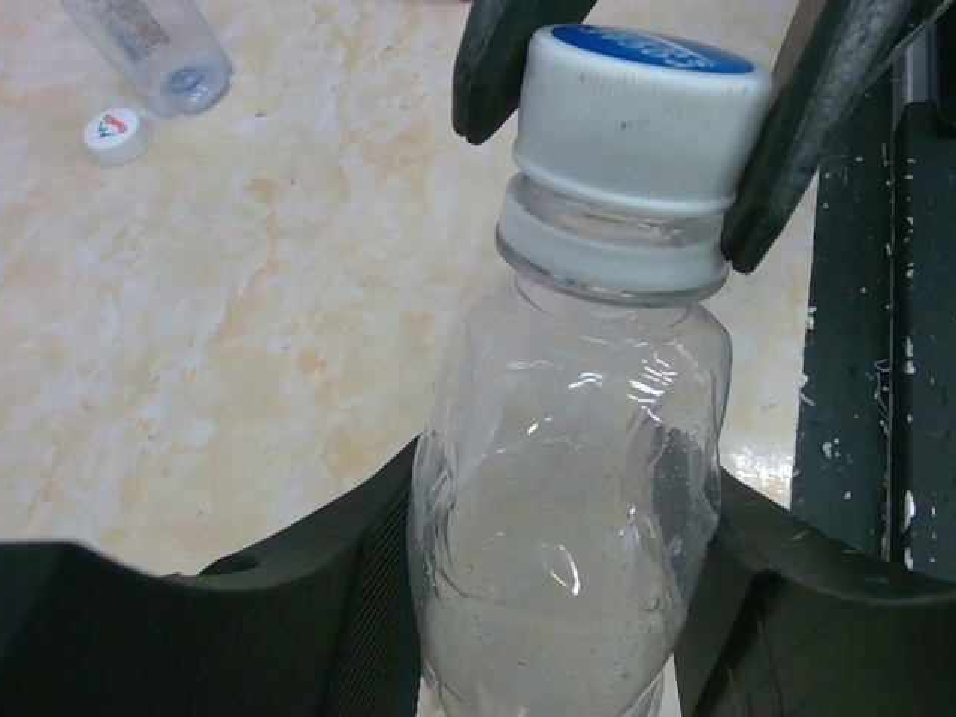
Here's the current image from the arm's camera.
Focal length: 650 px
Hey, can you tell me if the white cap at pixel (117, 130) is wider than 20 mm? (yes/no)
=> yes
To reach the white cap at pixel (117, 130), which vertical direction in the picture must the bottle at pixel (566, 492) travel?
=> up
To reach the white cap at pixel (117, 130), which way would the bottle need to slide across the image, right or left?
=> left
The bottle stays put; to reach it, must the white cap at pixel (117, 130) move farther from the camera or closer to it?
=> closer
